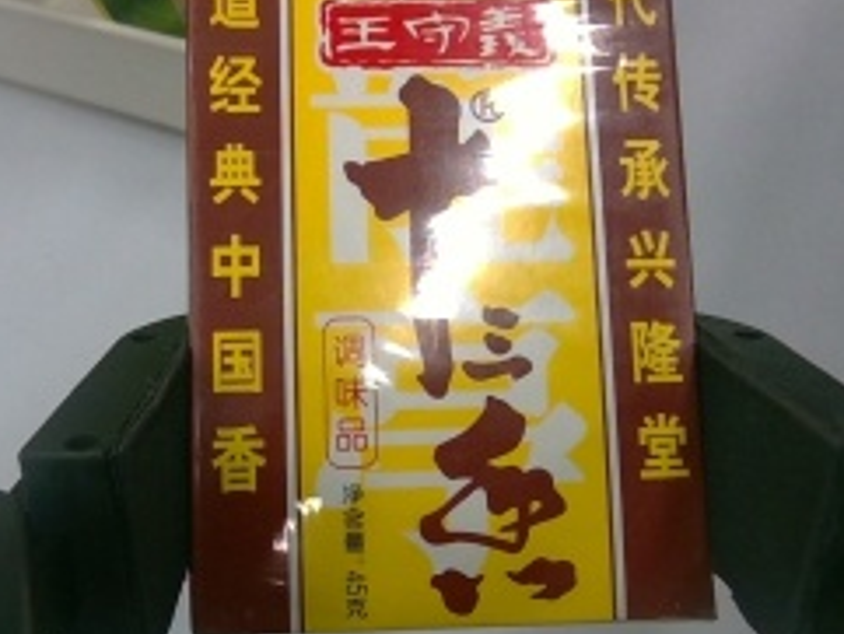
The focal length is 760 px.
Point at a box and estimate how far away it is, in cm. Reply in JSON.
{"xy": [446, 439], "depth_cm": 7.8}
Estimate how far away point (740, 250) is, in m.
0.218
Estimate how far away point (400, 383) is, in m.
0.078
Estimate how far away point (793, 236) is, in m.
0.218
